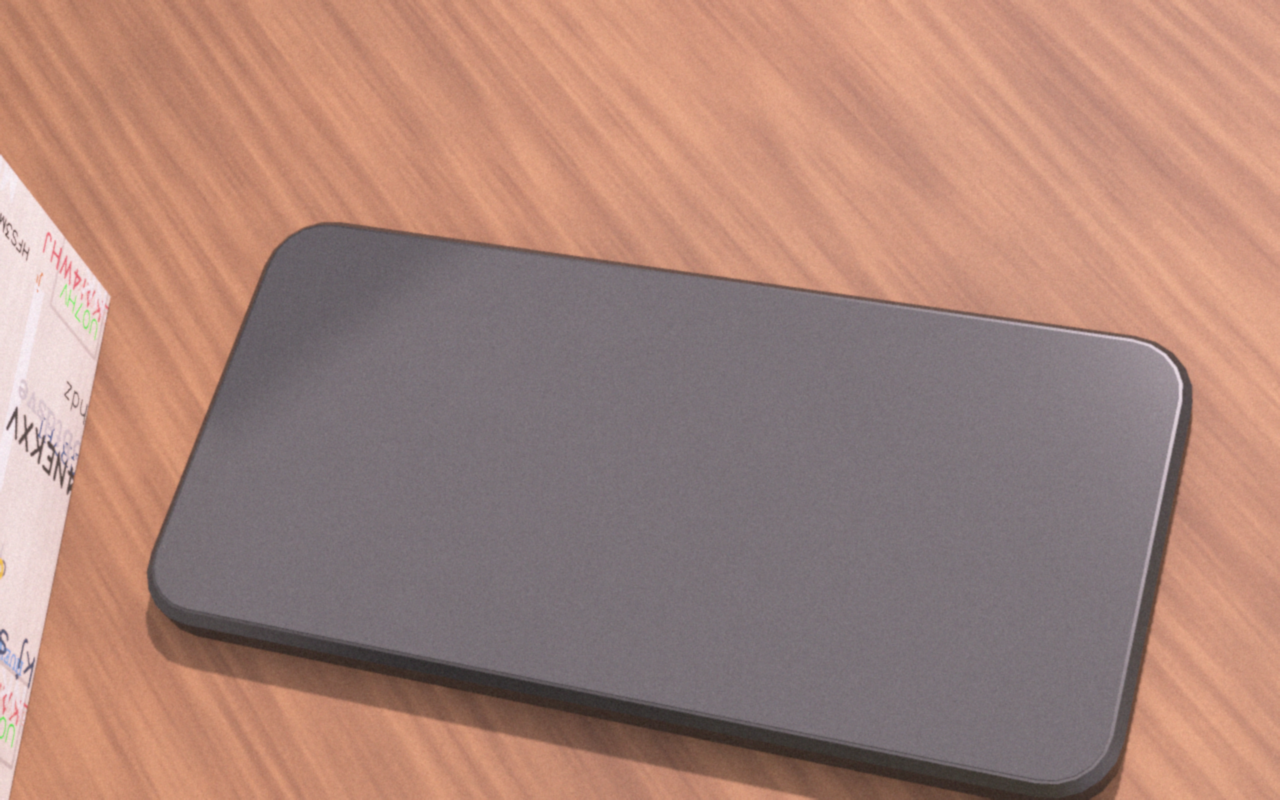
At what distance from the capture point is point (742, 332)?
38.1 centimetres

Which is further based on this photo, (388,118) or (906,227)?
(388,118)

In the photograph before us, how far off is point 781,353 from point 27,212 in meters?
0.124

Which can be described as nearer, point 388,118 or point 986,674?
point 986,674

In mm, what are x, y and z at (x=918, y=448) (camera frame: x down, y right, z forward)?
(7, 42, 365)

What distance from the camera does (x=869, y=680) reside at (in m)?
0.349

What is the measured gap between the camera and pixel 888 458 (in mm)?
365

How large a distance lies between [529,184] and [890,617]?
0.350 feet

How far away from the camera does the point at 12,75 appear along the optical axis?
17.64 inches

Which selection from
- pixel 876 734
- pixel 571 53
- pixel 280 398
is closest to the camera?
pixel 876 734

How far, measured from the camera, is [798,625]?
35.5cm

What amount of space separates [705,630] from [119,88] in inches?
6.39

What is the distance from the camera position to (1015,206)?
391 millimetres

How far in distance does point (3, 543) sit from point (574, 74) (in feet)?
0.416

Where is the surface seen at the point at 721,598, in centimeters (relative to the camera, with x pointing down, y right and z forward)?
(3.0, 1.2, 36.0)

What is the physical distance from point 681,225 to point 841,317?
38 millimetres

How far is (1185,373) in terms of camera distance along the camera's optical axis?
14.30 inches

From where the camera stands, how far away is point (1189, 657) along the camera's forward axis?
1.147ft

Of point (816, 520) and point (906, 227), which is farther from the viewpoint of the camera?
point (906, 227)

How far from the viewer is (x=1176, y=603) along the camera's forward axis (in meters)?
0.354

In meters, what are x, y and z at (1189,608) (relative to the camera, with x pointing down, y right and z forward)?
(0.031, 0.080, 0.353)

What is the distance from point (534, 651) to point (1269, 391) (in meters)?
0.118

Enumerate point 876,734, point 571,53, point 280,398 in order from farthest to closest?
point 571,53, point 280,398, point 876,734
